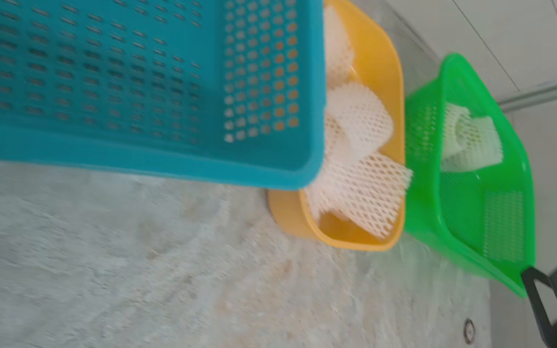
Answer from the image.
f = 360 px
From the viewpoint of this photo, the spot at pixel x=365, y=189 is 15 in away.
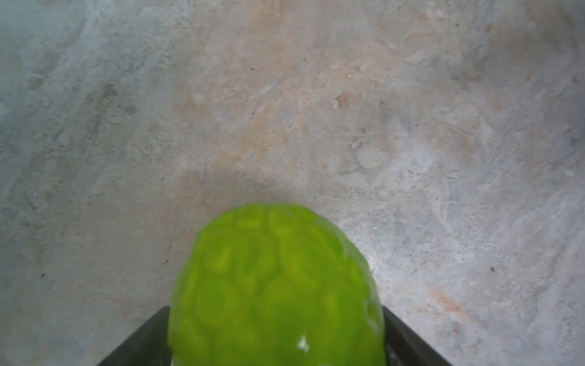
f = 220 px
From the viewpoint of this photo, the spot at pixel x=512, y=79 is 5 in away.
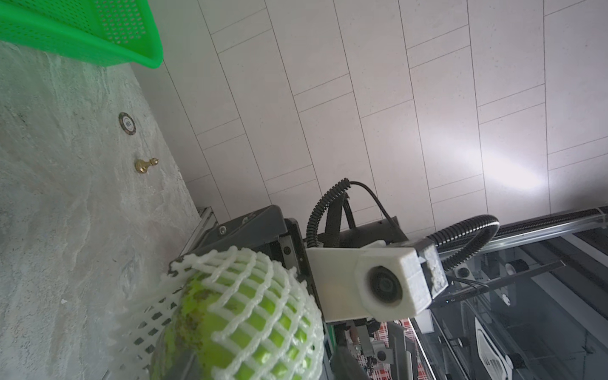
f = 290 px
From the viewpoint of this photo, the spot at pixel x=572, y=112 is 26 in away.
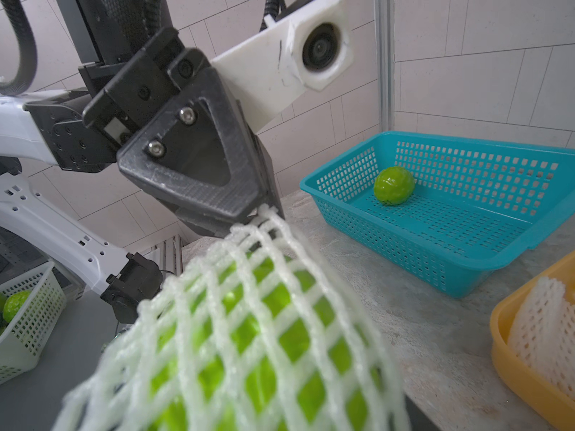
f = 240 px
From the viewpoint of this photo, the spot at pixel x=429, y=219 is 20 in away.
